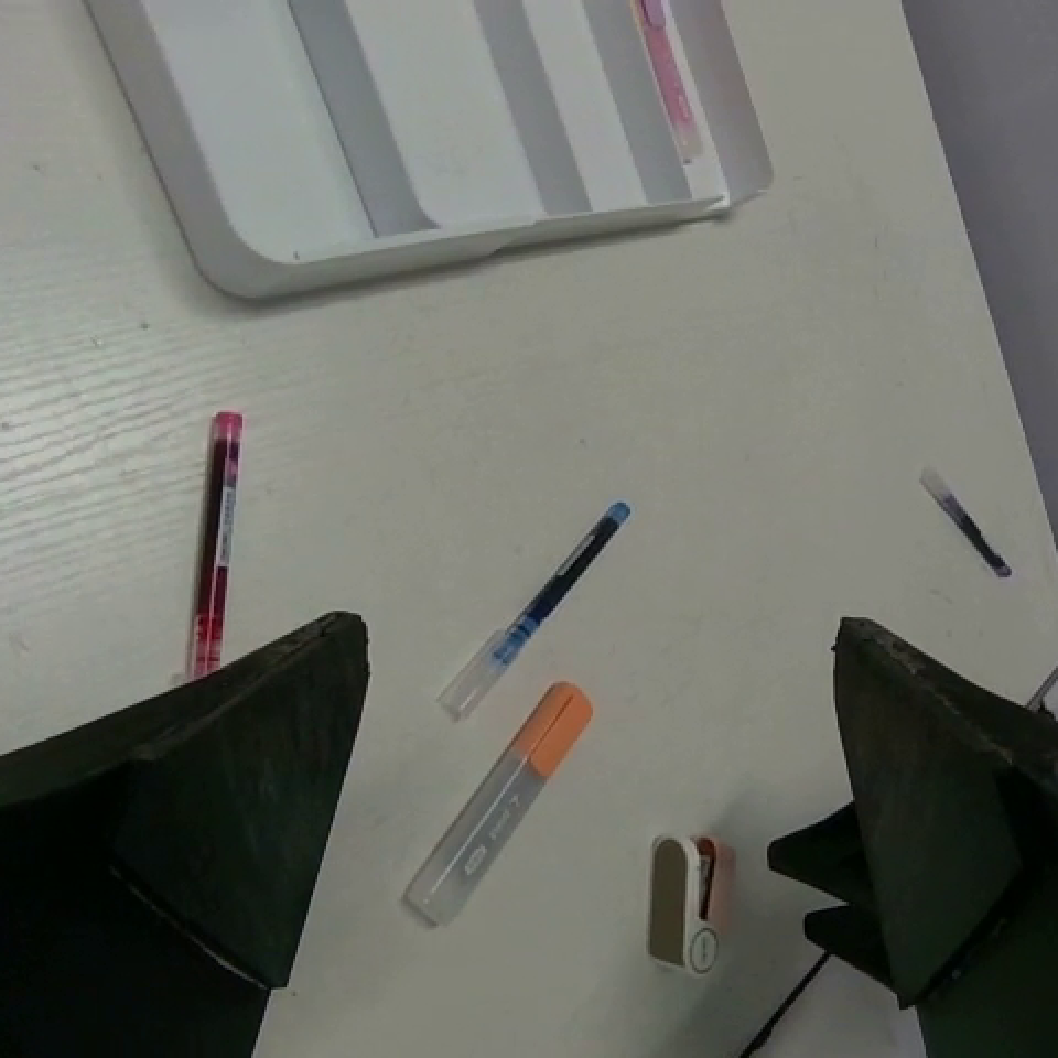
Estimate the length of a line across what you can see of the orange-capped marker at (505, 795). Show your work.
Actual size ≈ 11.7 cm
Endpoints: (424, 913), (579, 688)
Size in the image = √((579 − 424)² + (913 − 688)²) = 273 px
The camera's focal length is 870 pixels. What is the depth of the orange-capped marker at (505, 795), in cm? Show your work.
Depth = focal length × actual size ÷ size in the image = 870 × 11.7 ÷ 273 = 37.3 cm
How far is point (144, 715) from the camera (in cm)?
9.7
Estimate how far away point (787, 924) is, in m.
0.508
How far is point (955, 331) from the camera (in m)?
0.737
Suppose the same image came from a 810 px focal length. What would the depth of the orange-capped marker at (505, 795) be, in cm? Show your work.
Depth = focal length × actual size ÷ size in the image = 810 × 11.7 ÷ 273 = 34.7 cm
